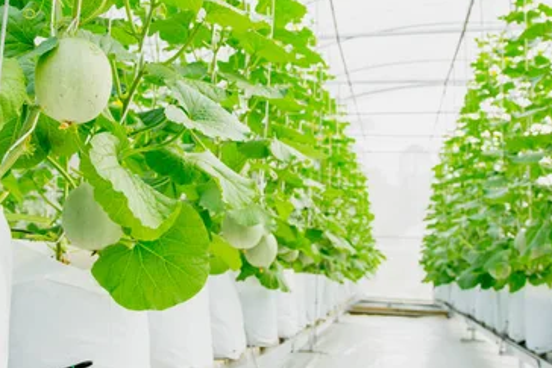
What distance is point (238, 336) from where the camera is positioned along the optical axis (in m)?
2.18

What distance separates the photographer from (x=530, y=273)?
324 centimetres

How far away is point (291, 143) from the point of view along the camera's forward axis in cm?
220

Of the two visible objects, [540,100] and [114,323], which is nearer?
[114,323]

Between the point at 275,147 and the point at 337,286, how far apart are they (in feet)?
18.5

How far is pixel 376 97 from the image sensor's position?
44.5 feet

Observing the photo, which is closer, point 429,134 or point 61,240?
point 61,240

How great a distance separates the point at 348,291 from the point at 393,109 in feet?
17.2

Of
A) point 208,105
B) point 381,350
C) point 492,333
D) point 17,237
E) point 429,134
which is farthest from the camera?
point 429,134

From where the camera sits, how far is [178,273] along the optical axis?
108 centimetres

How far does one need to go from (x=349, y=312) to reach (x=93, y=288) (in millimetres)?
11426

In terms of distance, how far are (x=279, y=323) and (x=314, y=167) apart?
111 centimetres

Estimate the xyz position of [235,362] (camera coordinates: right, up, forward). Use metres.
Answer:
(-0.11, -0.50, 2.18)

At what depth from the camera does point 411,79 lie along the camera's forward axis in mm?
12487

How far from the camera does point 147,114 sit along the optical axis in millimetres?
1196

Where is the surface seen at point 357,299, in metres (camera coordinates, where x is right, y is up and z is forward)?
(1.29, -1.84, 12.63)

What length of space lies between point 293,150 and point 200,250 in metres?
0.54

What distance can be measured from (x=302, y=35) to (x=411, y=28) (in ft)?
26.8

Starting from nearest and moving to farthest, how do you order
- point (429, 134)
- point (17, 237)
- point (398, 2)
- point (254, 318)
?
point (17, 237) < point (254, 318) < point (398, 2) < point (429, 134)

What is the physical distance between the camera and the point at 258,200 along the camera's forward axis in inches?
77.4

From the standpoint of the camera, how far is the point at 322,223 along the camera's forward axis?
369 centimetres

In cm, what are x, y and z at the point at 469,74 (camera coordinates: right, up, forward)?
(272, 154, 1102)

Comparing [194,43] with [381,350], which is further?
[381,350]
